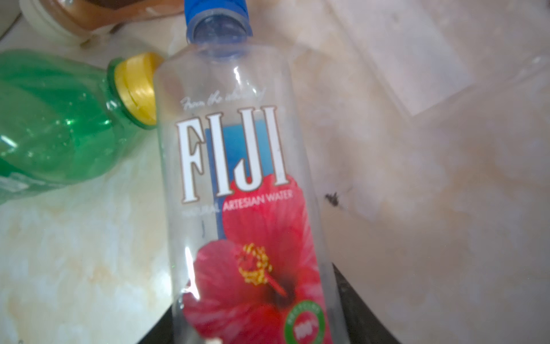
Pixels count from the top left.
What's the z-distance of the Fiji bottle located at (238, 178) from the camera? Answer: 60mm
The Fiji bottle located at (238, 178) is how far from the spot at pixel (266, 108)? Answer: 26mm
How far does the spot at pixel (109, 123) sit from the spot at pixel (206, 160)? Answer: 67mm
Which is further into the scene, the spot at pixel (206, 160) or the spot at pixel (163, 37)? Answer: The spot at pixel (163, 37)
